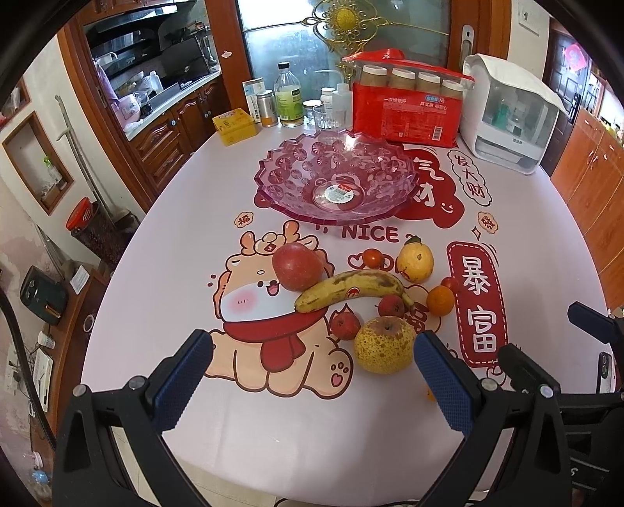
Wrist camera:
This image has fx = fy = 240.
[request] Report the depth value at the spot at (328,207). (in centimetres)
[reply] Approximately 41.4cm
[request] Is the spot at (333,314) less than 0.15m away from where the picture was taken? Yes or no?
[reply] No
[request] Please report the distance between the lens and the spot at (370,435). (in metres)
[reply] Approximately 0.223m
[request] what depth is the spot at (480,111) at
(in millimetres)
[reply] Approximately 383mm
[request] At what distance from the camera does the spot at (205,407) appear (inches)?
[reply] Approximately 9.9in
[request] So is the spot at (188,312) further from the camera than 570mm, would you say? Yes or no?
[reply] No
